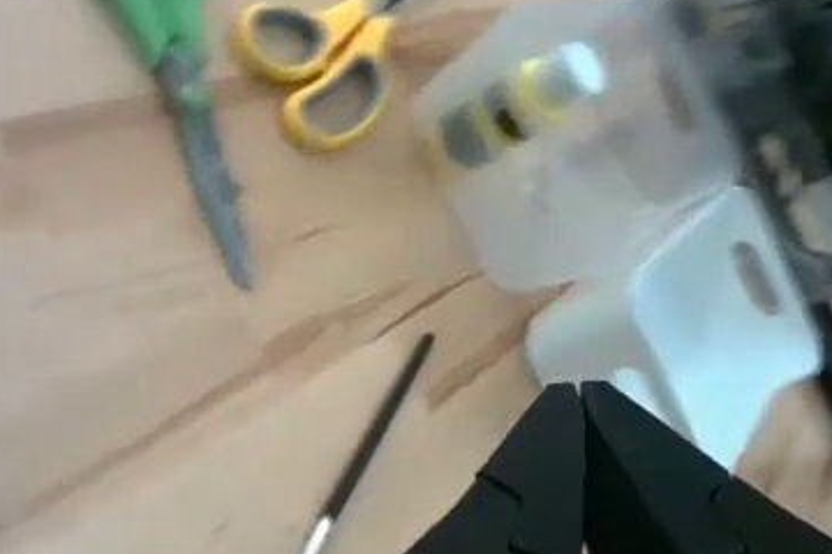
Looking at the gripper, is the thin brush at (368, 446) off to its left or its right? left
how far is the thin brush at (368, 446) off the gripper line vertically in the hand cam
(in mm) 123 down
would 100 mm of forward travel leave the gripper short of the thin brush at (368, 446) yes
